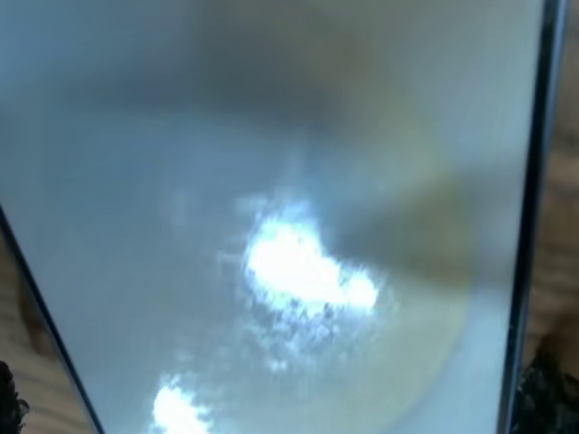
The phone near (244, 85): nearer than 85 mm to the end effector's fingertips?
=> Yes
